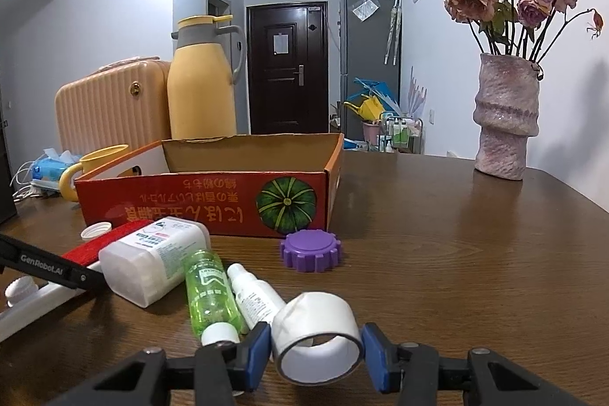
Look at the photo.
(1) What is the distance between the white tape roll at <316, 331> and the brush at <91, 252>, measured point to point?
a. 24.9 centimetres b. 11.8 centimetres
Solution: a. 24.9 centimetres
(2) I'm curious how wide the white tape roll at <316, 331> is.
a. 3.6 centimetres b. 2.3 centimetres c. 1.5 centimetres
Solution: a. 3.6 centimetres
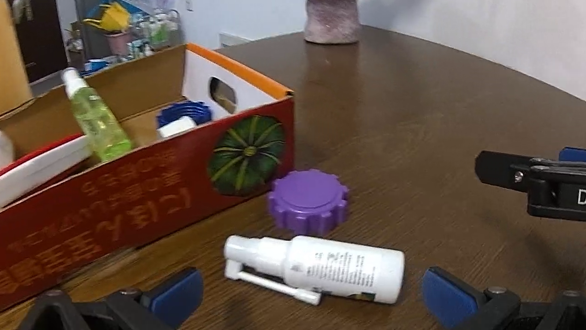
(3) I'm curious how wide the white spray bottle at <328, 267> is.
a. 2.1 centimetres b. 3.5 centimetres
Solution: b. 3.5 centimetres
